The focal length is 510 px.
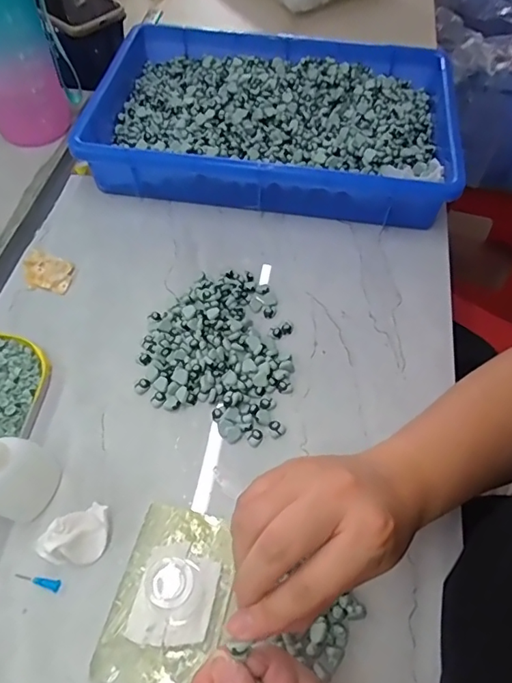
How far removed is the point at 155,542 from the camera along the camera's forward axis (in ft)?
1.11

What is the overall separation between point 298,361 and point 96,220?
0.25 meters

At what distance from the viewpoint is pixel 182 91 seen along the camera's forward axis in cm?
56.6

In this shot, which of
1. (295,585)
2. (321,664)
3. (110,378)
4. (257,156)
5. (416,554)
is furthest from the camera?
(257,156)

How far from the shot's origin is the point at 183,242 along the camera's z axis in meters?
0.50

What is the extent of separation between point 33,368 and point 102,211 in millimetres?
193

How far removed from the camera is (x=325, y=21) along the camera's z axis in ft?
2.53

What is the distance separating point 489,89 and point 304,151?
497 millimetres

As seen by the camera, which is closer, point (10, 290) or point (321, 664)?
point (321, 664)

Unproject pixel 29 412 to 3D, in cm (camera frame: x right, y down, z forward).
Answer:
(-16.9, 5.3, 38.1)

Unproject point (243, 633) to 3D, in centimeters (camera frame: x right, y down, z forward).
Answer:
(-0.6, 13.3, 23.2)

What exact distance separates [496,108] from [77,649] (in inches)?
37.31

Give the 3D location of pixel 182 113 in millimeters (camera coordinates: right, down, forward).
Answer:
(-78, -241, 542)

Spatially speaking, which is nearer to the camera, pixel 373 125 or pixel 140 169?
pixel 140 169

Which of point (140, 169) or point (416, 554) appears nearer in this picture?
point (416, 554)

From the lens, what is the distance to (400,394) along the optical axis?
40.4cm

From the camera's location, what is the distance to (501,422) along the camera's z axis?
322 millimetres

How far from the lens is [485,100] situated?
2.772 feet

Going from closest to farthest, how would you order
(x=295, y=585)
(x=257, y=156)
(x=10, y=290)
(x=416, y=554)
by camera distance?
(x=295, y=585) < (x=416, y=554) < (x=10, y=290) < (x=257, y=156)

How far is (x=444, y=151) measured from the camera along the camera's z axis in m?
0.52

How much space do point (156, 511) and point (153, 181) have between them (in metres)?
0.32

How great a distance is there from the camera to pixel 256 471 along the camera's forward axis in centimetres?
37.2

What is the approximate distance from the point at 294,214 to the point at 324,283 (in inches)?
3.61
